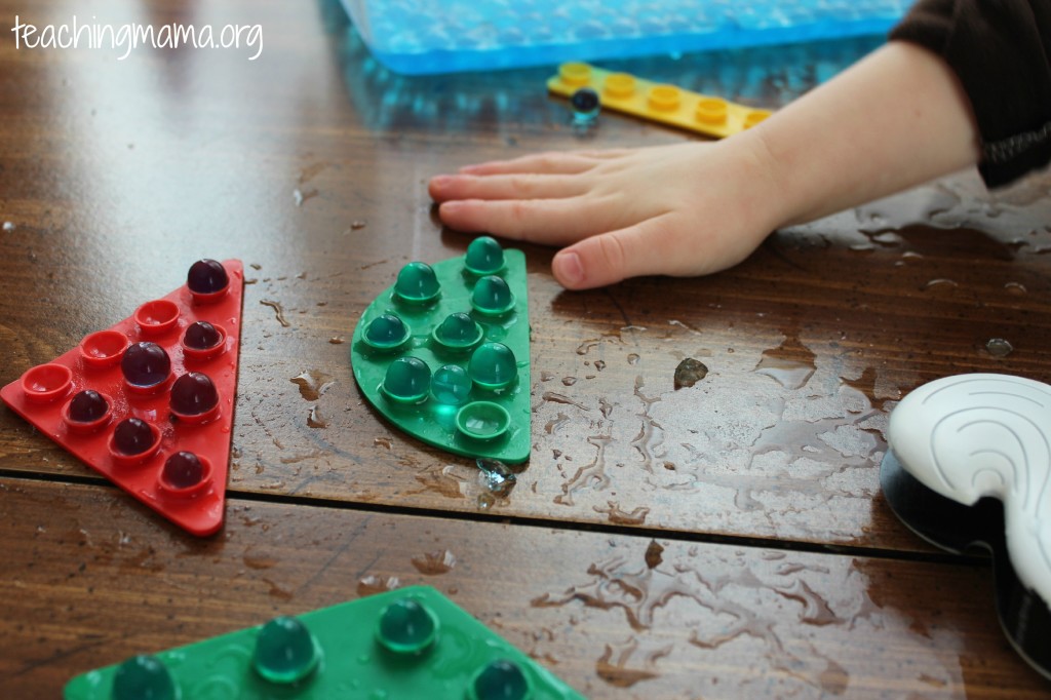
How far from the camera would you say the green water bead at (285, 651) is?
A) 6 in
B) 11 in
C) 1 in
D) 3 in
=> B
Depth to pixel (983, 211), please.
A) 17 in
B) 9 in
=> A
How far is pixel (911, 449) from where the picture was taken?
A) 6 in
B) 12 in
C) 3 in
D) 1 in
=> B
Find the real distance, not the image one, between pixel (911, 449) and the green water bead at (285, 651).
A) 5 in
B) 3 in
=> A
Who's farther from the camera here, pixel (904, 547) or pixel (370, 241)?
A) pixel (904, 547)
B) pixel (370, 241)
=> B
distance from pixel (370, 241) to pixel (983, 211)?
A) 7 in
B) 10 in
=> A
